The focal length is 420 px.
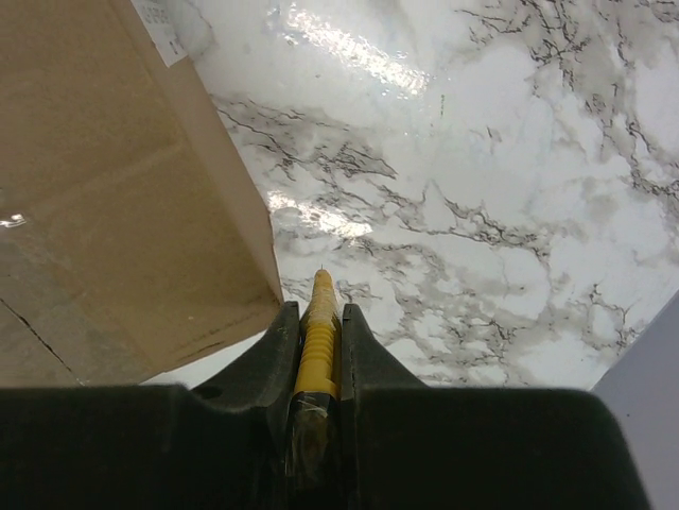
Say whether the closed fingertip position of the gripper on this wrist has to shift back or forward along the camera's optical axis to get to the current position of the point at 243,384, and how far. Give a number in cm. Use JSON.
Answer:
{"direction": "back", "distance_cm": 6.9}

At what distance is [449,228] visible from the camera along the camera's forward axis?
0.284 meters

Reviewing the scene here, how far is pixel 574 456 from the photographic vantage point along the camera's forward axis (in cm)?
3.1

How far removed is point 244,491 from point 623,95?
1.033ft

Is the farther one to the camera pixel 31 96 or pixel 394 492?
pixel 31 96

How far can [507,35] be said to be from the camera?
0.765 ft

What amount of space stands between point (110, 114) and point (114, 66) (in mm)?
13

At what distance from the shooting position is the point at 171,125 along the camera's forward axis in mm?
123

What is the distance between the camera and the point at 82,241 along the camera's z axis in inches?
5.20

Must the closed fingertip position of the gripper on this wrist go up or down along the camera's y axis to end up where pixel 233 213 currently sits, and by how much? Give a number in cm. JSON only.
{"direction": "up", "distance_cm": 3.5}

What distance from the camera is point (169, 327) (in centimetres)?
15.3

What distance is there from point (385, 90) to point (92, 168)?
0.162 m

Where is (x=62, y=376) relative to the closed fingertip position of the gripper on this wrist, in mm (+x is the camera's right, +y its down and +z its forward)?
(-98, 24, 3)

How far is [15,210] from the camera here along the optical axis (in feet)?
0.406

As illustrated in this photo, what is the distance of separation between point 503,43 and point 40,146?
231 millimetres

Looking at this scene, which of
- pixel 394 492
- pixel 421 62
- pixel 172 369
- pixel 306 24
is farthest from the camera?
pixel 421 62

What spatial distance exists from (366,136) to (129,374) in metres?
0.172

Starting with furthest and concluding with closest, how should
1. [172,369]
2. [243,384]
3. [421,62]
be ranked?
1. [421,62]
2. [172,369]
3. [243,384]

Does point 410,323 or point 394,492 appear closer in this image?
point 394,492

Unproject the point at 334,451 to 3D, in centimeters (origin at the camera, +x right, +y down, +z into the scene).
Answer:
(-0.1, 3.7, 7.9)

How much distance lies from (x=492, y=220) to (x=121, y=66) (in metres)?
0.242

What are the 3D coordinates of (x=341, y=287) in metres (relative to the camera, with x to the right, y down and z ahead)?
(-0.001, 0.021, 0.287)

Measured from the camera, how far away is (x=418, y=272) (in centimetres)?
29.5

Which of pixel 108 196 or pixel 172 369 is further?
pixel 172 369

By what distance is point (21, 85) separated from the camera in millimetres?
110

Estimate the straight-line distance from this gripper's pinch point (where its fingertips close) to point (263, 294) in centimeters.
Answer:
2.5

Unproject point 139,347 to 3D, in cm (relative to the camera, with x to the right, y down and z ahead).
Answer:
(-7.5, 3.4, 15.4)
